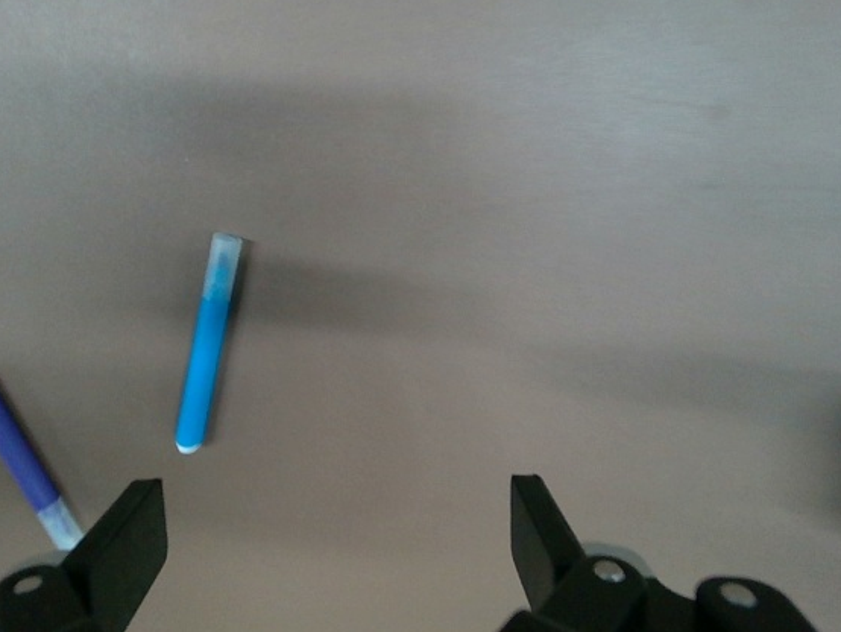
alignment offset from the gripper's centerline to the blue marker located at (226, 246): Left: 67 millimetres, then up: 56 millimetres
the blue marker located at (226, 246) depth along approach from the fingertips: 156 millimetres
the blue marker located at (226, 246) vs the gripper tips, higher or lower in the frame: Higher
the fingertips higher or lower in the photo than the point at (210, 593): Higher
